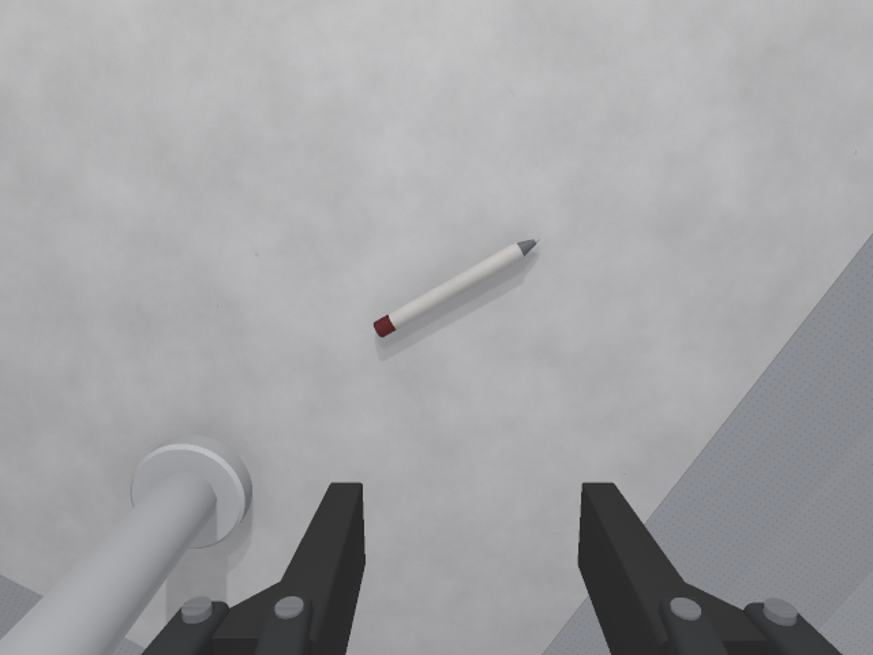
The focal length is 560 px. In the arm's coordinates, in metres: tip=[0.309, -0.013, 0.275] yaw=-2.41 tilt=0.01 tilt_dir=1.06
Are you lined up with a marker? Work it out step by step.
Marker: at (453, 287)
Going straight down, the gripper lands at: (457, 309)
Error right in the picture ≈ -0.002 m
Error up in the picture ≈ 0.018 m
Picture right, in the arm's axes = (cos(yaw), sin(yaw)) = (cos(-2.41), sin(-2.41)) = (-0.744, -0.668)
Picture up, in the arm's axes = (-sin(yaw), cos(yaw)) = (0.668, -0.744)
Move = error right × picture right + error up × picture up = -0.002 × (-0.744, -0.668) + 0.018 × (0.668, -0.744) = (0.014, -0.012) m
Goal = tip + move = (0.309, -0.013) + (0.014, -0.012) = (0.323, -0.025) m
Distance to move = √(0.014² + (-0.012)²) = 0.018 m
Lined up (within 0.02 m)? 0.018 < 0.02, so yes
